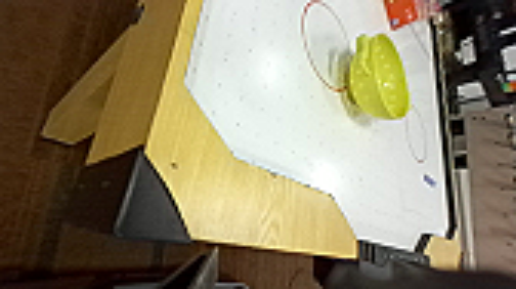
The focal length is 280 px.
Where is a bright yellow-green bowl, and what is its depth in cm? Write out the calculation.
Pixel: (373, 87)
Edges: (370, 39), (383, 118)
Apparent span = √((383 − 370)² + (118 − 39)²) = 80 px
Actual span ≈ 10.3 cm
Depth = focal length × actual span / apparent span = 280 × 10.3 / 80 = 36.0 cm
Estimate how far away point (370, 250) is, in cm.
35.9
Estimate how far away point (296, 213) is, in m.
0.29
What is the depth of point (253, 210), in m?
0.25
